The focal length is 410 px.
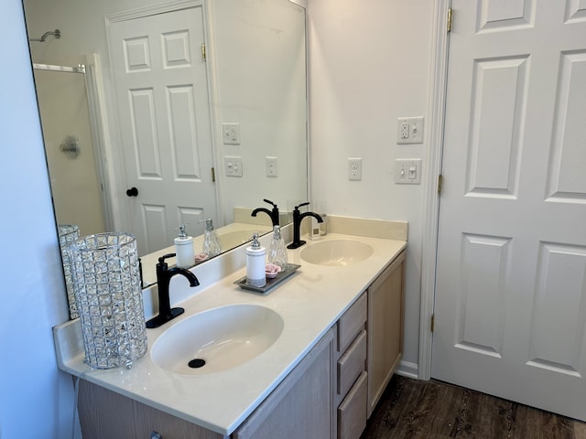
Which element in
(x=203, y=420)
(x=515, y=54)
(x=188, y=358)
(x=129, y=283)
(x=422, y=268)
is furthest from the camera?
(x=422, y=268)

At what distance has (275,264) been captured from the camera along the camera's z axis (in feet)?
5.65

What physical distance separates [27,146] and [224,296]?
80 cm

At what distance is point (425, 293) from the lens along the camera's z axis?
2176 mm

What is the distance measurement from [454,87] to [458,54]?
0.14m

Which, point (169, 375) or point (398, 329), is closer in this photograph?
point (169, 375)

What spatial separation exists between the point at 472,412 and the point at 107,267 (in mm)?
1884

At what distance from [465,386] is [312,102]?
1.76 m

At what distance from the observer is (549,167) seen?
1791mm

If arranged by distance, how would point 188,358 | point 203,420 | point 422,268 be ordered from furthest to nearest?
1. point 422,268
2. point 188,358
3. point 203,420

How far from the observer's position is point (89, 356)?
109cm

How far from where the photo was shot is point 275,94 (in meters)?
2.15

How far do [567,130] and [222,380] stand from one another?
1.70 metres

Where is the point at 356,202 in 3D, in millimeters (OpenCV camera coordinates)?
(353, -94, 2262)

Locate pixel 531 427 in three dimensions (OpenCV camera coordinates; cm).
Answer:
(113, 98, 193)

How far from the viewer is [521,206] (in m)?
1.87

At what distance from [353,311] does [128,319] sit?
2.65ft

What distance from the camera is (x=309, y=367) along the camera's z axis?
1232 mm

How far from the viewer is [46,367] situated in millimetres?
1087

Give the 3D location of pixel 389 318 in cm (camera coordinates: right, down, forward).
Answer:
(48, 49, 202)

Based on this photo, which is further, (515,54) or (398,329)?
(398,329)

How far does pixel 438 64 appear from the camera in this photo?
1.91 m

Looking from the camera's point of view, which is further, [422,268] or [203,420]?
[422,268]
